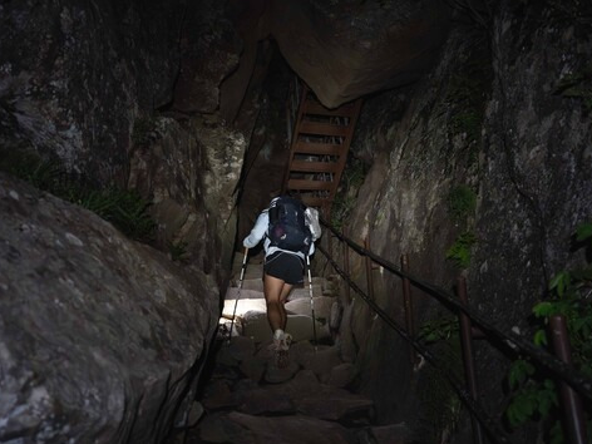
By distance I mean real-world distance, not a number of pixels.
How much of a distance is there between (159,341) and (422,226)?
3.81m

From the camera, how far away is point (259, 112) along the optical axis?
36.4 ft

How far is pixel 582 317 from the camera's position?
2.58 m

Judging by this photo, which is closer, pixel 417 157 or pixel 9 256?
pixel 9 256

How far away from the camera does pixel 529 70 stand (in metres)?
4.14

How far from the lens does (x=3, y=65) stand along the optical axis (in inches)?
168

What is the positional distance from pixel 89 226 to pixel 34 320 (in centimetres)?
116

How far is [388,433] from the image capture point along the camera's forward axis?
4.16 m

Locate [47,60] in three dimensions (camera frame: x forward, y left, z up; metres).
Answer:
(4.52, 2.65, 1.71)

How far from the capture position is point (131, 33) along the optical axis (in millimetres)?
6124

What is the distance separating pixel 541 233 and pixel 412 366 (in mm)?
2079

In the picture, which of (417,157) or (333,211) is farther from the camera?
(333,211)

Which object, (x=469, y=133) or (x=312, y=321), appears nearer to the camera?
(x=469, y=133)

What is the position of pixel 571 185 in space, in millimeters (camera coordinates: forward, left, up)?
(3329, -2095, 281)

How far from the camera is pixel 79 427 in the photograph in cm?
206

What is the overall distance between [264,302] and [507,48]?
600cm

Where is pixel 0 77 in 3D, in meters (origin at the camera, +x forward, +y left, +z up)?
(4.22, 2.94, 1.44)

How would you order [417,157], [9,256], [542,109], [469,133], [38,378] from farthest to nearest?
[417,157] > [469,133] > [542,109] > [9,256] > [38,378]

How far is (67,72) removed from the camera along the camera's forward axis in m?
4.65

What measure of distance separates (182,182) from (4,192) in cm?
368

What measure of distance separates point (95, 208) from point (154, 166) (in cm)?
213

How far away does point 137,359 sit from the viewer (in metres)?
2.58

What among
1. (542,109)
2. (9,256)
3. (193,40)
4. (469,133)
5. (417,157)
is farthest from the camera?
(193,40)
